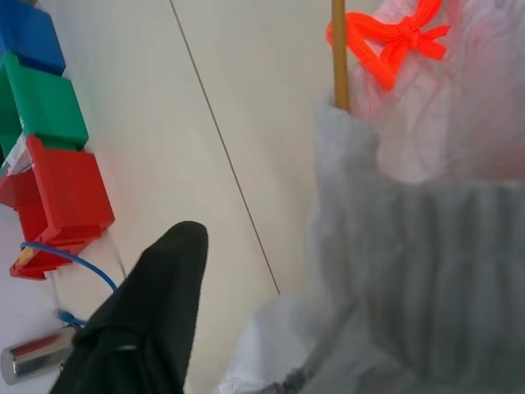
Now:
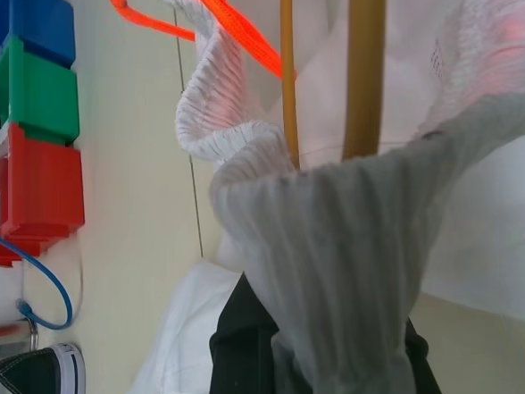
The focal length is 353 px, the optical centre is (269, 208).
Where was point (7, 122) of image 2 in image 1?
[23, 135]
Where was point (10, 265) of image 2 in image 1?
[43, 277]
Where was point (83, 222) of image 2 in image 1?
[113, 220]
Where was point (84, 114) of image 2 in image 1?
[90, 118]
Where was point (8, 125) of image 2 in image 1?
[25, 138]
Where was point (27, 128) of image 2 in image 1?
[42, 138]
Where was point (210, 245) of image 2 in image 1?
[260, 205]
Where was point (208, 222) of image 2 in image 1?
[254, 186]
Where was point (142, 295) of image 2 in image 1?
hidden
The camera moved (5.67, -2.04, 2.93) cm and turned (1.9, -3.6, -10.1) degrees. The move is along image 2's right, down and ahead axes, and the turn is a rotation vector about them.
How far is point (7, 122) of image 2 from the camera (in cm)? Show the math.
Same point in image 1: (23, 135)
Lens distortion: small
Corrected for the turn = (23, 135) rotated by (-1.9, 3.6, 10.1) degrees = (71, 112)
Parallax in x = 71 − 7 = 64 px
Pixels from centre = 71 − 269 = -198 px
Depth = (focal length × move right − pixels from centre × move ahead) / parallax = (353 × 5.67 − (-198) × 2.93) / 64 = (2001.51 − (-580.14)) / 64 = 2581.65 / 64 = 40.3 cm
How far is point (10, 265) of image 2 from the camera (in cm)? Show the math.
Same point in image 1: (43, 277)
Lens distortion: small
Corrected for the turn = (43, 277) rotated by (-1.9, 3.6, 10.1) degrees = (63, 249)
Parallax in x = 63 − 10 = 53 px
Pixels from centre = 63 − 269 = -206 px
Depth = (focal length × move right − pixels from centre × move ahead) / parallax = (353 × 5.67 − (-206) × 2.93) / 53 = (2001.51 − (-603.58)) / 53 = 2605.09 / 53 = 49.2 cm
